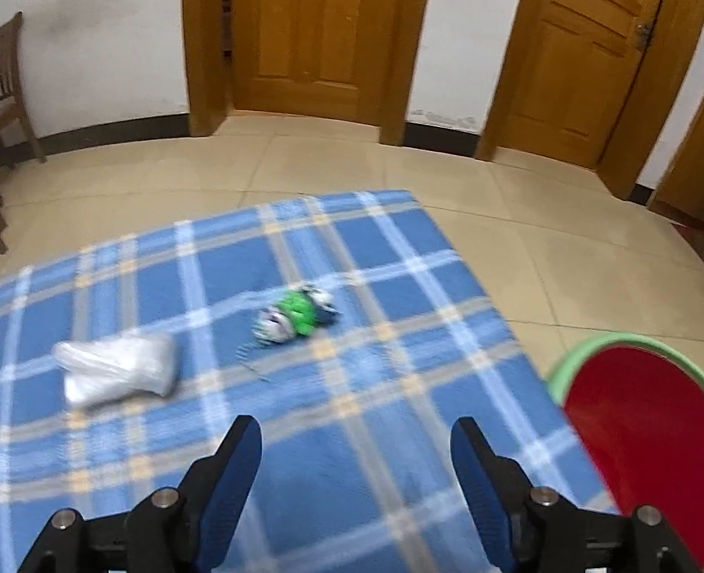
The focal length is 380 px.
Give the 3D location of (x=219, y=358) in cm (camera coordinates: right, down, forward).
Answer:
(-7.5, 4.0, 20.1)

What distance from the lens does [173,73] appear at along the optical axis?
1367mm

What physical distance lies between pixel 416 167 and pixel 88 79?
65.05 inches

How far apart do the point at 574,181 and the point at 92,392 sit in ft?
6.956

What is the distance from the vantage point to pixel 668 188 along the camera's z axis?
1.573 metres

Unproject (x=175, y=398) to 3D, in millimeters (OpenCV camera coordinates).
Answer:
(-96, 58, 181)

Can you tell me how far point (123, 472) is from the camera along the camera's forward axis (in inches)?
5.86

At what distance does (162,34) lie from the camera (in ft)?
3.990

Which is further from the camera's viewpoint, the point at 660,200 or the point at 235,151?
the point at 660,200

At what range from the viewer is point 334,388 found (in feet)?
0.639

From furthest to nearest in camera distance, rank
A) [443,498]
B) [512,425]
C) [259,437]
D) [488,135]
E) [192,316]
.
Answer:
1. [488,135]
2. [192,316]
3. [512,425]
4. [443,498]
5. [259,437]

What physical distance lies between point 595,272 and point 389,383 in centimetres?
133.2

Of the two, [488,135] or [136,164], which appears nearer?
[136,164]

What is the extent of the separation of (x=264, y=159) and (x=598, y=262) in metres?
1.388

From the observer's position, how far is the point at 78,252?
0.251 metres

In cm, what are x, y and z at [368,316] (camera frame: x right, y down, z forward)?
(1.0, 1.8, 23.1)

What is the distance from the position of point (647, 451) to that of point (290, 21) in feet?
6.424

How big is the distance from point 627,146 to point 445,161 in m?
1.128

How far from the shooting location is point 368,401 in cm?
19.1

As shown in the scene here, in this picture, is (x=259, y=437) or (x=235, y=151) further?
(x=235, y=151)

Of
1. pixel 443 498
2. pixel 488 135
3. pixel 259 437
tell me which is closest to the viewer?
pixel 259 437

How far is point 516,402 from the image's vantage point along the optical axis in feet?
0.642

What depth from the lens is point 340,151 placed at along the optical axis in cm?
154.6
